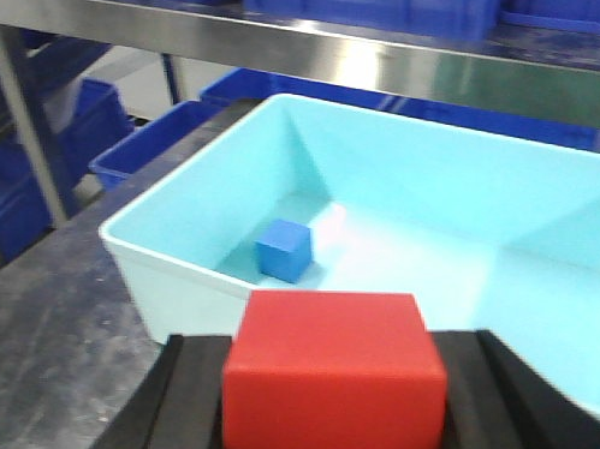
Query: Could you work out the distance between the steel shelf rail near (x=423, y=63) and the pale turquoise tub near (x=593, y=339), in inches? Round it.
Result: In the real scene, the steel shelf rail near (x=423, y=63) and the pale turquoise tub near (x=593, y=339) are separated by 14 inches, point to point.
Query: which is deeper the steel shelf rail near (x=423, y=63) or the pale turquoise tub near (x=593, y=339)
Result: Of the steel shelf rail near (x=423, y=63) and the pale turquoise tub near (x=593, y=339), the one with the larger depth is the steel shelf rail.
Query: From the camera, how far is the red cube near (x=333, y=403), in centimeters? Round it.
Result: In camera coordinates, the red cube near (x=333, y=403) has a depth of 9 centimeters.
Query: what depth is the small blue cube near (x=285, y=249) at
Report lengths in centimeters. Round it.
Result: Looking through the camera, the small blue cube near (x=285, y=249) is about 47 centimeters away.
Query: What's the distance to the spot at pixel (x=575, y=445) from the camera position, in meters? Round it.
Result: From the lens, the spot at pixel (x=575, y=445) is about 0.07 meters away.
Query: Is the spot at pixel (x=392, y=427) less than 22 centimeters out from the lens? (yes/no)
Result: yes
